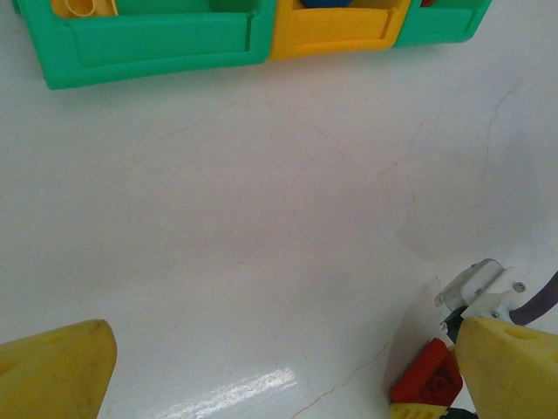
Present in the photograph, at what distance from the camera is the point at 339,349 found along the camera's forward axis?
239 millimetres

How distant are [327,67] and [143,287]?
21.2 cm

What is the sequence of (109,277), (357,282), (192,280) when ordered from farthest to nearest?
(357,282), (192,280), (109,277)

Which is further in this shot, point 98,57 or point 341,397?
point 341,397

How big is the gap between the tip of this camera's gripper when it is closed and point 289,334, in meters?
0.137

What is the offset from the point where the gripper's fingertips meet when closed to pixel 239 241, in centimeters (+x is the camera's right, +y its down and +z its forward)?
(-2.7, -1.5, 12.2)

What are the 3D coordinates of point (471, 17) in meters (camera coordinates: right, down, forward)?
(0.176, -0.176, 0.312)

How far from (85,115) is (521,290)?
0.256 metres

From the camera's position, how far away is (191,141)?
211 millimetres

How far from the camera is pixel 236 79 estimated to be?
0.764 feet

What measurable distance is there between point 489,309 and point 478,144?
24.3 centimetres

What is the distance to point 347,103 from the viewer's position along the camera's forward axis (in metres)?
0.279

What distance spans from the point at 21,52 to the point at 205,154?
0.106m

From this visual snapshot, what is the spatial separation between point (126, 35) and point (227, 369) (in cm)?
18.5

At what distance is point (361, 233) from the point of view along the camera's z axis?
26.5 centimetres

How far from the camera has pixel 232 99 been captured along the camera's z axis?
229mm

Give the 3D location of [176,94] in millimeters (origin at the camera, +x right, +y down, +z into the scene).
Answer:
(-64, -70, 211)

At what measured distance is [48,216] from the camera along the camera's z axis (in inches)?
6.65

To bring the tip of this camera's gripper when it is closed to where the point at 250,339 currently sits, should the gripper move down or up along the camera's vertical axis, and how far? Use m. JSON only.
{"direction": "down", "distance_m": 0.045}

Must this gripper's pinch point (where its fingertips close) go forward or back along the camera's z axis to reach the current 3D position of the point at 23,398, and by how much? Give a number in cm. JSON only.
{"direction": "back", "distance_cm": 3.0}

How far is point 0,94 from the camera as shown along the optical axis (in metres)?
0.167

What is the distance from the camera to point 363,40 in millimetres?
248

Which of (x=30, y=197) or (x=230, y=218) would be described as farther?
(x=230, y=218)

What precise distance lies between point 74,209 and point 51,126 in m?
0.045

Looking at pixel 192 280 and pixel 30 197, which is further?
pixel 192 280

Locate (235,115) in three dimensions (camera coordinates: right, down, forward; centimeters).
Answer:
(-2.9, -6.2, 22.8)

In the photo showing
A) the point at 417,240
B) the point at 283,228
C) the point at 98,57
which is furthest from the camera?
the point at 417,240
